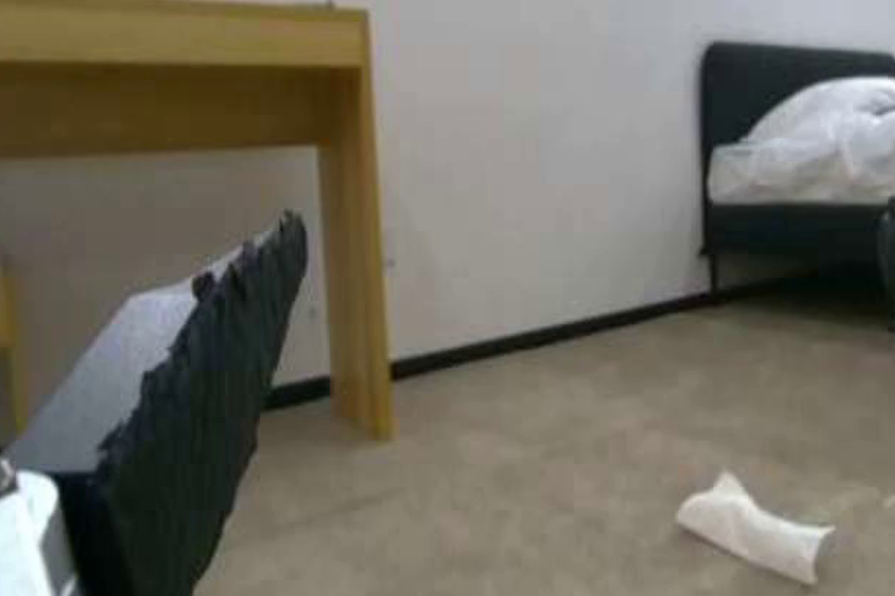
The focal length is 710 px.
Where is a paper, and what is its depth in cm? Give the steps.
Pixel: (725, 516)
Opposite edges: (695, 494), (817, 559)
Size in pixels = √((817 − 695)² + (559 − 494)²) = 138 px
True size ≈ 22.1 cm
Depth = focal length × true size ÷ size in pixels = 710 × 22.1 ÷ 138 = 113.7 cm
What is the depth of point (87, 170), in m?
1.776
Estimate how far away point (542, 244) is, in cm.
247.8
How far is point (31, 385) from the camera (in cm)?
169.0
